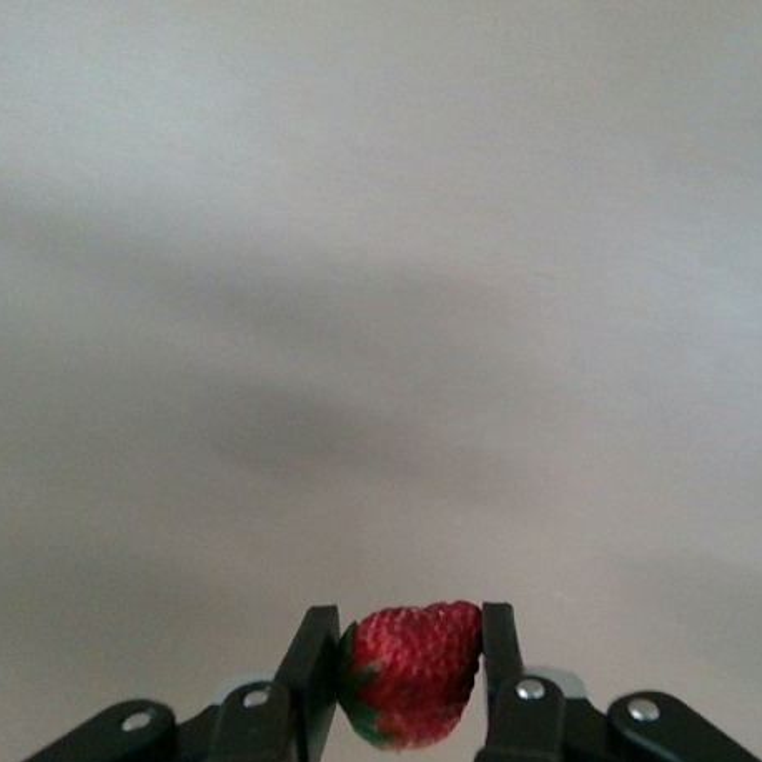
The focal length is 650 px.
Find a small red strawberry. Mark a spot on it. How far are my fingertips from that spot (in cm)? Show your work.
Where the fingertips would meet: at (409, 636), depth: about 16.4 cm
Small red strawberry: at (408, 658), depth: about 14.1 cm
Ahead = object depth - fingertip depth = 14.1 - 16.4 = -2.3 cm
Right of the fingertips: about 0.1 cm
Down from the fingertips: about -0.4 cm
Total distance = sqrt(ahead^2 + right^2 + down^2) = sqrt((-2.3)^2 + 0.1^2 + (-0.4)^2) = 2.3 cm
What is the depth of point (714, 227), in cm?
29.2
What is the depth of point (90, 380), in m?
0.352
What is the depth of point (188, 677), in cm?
37.0
